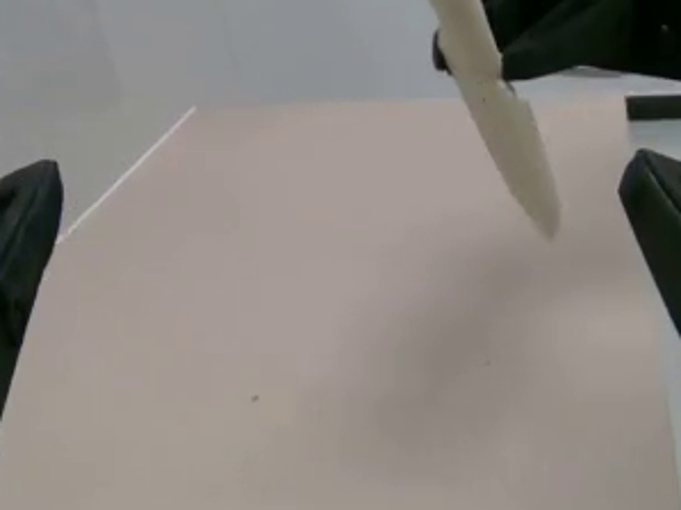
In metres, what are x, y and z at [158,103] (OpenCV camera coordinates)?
(-0.270, -0.220, 1.060)

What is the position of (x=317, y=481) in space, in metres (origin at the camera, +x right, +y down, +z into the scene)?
(-0.016, 0.142, 0.470)

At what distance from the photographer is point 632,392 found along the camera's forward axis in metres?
0.50

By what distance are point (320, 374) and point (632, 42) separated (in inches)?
13.19

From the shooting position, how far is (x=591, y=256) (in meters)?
0.65

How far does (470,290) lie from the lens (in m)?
0.63

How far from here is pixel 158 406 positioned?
55.5 centimetres

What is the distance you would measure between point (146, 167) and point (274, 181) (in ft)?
0.71

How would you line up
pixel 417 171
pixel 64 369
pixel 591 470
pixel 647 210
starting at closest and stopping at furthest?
pixel 647 210
pixel 591 470
pixel 64 369
pixel 417 171

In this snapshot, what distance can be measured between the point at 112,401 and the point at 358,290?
0.737 feet

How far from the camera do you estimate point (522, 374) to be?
52.8cm

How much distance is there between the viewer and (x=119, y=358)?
24.25 inches

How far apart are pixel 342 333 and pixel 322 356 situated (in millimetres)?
32

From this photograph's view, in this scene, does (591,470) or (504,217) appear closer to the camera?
(591,470)

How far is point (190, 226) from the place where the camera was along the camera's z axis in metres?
0.82

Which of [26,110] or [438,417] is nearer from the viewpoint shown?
[438,417]

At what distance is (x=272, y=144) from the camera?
3.294 ft
